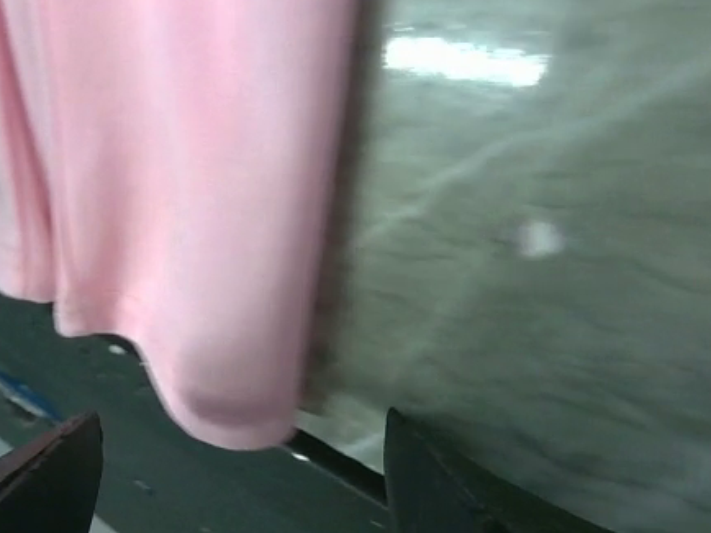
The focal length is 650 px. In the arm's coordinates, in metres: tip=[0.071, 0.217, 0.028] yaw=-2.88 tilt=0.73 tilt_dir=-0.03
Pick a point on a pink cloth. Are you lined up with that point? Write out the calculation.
Pink cloth: pixel (117, 123)
Where the gripper would land if it went straight down: (262, 411)
Offset right in the picture ≈ -0.051 m
Offset up in the picture ≈ 0.055 m
Picture right, in the arm's axes = (cos(yaw), sin(yaw)) = (cos(-2.88), sin(-2.88)) = (-0.966, -0.259)
Picture up, in the arm's axes = (-sin(yaw), cos(yaw)) = (0.259, -0.966)
Move = offset right · picture right + offset up · picture up = -0.051 · (-0.966, -0.259) + 0.055 · (0.259, -0.966) = (0.064, -0.040) m
Target = tip + move = (0.071, 0.217) + (0.064, -0.040) = (0.135, 0.177) m
Length of the move = √(0.064² + (-0.040)²) = 0.075 m
Lined up (within 0.02 m)? 0.075 ≥ 0.02, so no
